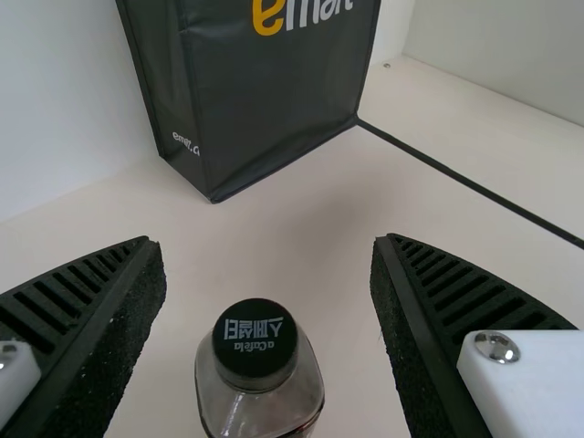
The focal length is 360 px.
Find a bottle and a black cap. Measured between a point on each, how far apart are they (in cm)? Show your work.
Bottle: pixel (258, 379), depth ~ 14.7 cm
Black cap: pixel (254, 332), depth ~ 15.8 cm
Difference across the image ~ 1.6 cm
Depth difference = 15.8 - 14.7 = 1.1 cm
Distance = sqrt(difference across the image**2 + depth difference**2) = sqrt(1.6**2 + 1.1**2) = 1.9 cm
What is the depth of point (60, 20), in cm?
34.1
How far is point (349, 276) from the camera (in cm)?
38.0
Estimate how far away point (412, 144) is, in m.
0.551
